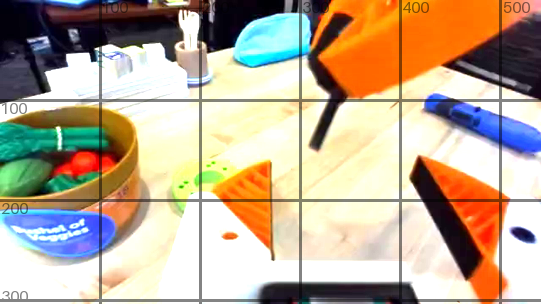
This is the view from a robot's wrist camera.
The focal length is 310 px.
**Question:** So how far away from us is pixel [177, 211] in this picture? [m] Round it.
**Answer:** 0.36

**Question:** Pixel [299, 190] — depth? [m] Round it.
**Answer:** 0.41

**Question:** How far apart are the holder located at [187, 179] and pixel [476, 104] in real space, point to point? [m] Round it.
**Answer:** 0.65

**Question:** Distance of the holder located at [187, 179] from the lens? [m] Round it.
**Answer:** 0.37

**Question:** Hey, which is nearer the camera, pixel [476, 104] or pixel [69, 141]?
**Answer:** pixel [69, 141]

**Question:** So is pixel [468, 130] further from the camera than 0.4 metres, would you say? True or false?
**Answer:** True.

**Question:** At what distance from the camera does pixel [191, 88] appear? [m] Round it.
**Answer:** 0.59

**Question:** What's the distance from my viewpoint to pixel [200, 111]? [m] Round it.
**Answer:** 0.54

